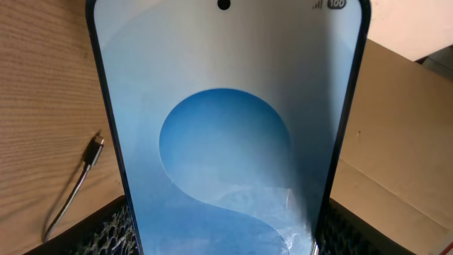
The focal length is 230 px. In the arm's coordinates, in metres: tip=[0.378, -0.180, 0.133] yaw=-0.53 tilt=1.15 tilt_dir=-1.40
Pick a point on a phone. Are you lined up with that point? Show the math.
Phone: at (228, 74)
Where the gripper would land if lowered vertically: (225, 209)
Error right in the picture ≈ 0.032 m
Error up in the picture ≈ 0.041 m
Picture right, in the arm's axes = (cos(yaw), sin(yaw)) = (cos(-0.53), sin(-0.53)) = (0.863, -0.506)
Picture up, in the arm's axes = (-sin(yaw), cos(yaw)) = (0.506, 0.863)
Move = error right × picture right + error up × picture up = 0.032 × (0.863, -0.506) + 0.041 × (0.506, 0.863) = (0.048, 0.019) m
Goal = tip + move = (0.378, -0.180) + (0.048, 0.019) = (0.426, -0.161) m
Distance to move = √(0.048² + 0.019²) = 0.052 m
Lined up (within 0.02 m)? 0.052 ≥ 0.02, so no
